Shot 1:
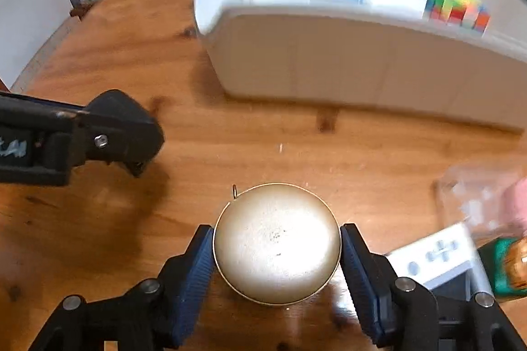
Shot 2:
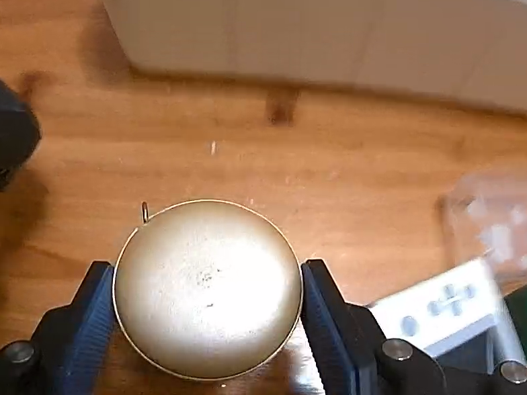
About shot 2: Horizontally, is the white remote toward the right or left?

right

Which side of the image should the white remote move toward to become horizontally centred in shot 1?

left

